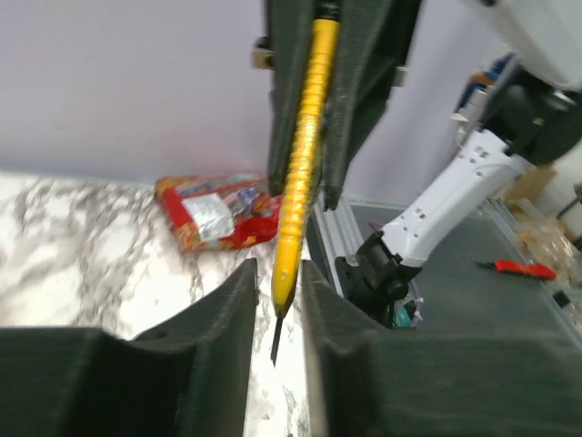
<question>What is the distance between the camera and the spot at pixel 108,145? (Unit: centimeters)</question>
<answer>65.7</answer>
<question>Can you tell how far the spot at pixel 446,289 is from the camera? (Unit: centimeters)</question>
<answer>69.6</answer>
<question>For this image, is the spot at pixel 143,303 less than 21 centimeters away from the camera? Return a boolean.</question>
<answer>False</answer>
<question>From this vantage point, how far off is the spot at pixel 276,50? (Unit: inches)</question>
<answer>4.9</answer>
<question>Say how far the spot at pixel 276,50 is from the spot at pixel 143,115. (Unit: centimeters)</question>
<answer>58.4</answer>
